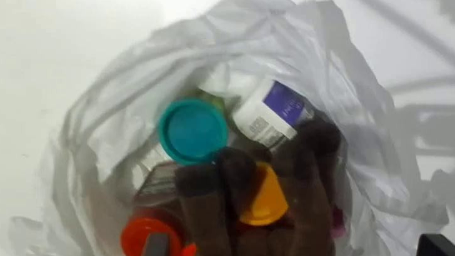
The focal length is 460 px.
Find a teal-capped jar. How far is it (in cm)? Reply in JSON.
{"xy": [192, 130], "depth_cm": 32.7}
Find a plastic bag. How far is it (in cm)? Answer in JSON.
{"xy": [281, 40], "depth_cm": 29.0}
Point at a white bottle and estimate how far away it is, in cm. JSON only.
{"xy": [266, 112], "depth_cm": 32.0}
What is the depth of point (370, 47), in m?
0.339
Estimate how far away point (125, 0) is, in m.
0.349
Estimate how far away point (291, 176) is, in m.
0.291
